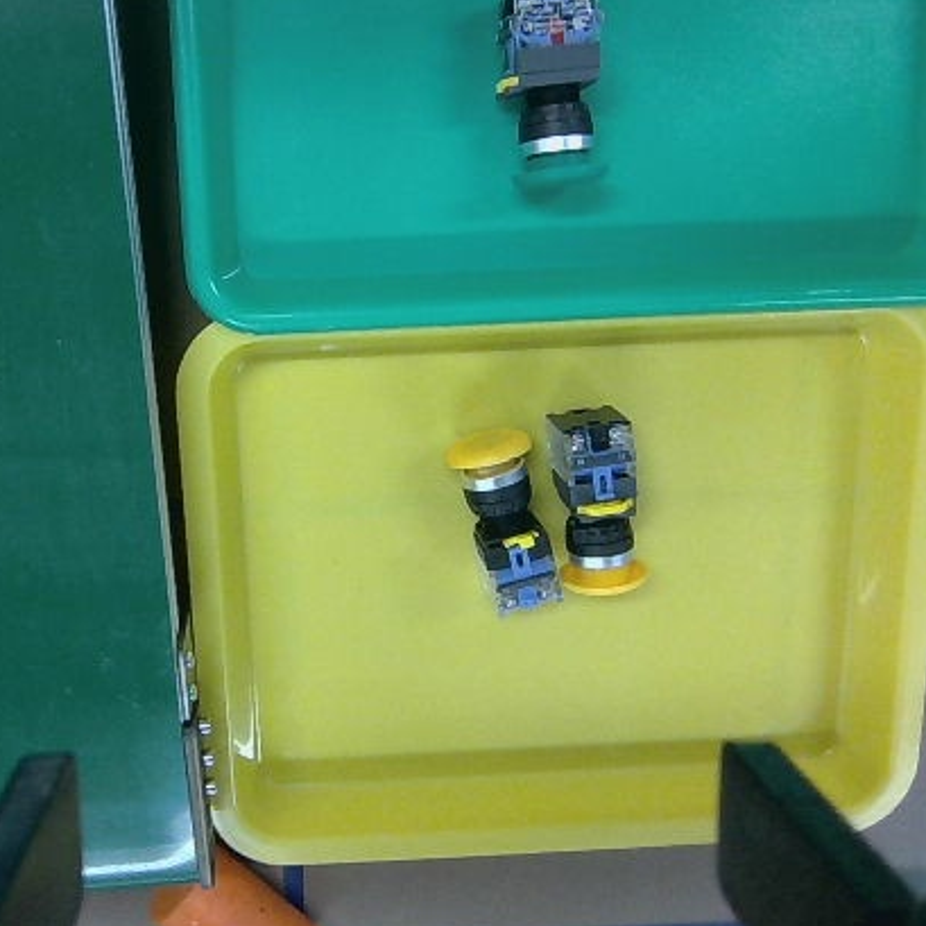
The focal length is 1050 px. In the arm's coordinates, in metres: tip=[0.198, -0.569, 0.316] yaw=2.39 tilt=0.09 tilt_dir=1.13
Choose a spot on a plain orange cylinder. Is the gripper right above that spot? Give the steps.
Plain orange cylinder: pixel (243, 904)
Where the gripper would land: (324, 400)
Gap right in the image ≈ -0.043 m
Gap up in the image ≈ -0.240 m
Image right, in the arm's axes = (cos(yaw), sin(yaw)) = (cos(2.39), sin(2.39)) = (-0.731, 0.683)
Image up, in the arm's axes = (-sin(yaw), cos(yaw)) = (-0.683, -0.731)
Move = gap right × image right + gap up × image up = -0.043 × (-0.731, 0.683) + (-0.240) × (-0.683, -0.731) = (0.195, 0.146) m
New position = tip + move = (0.198, -0.569) + (0.195, 0.146) = (0.393, -0.423) m
Length of the move = √(0.195² + 0.146²) = 0.244 m
Lined up (within 0.02 m)? 0.244 ≥ 0.02, so no
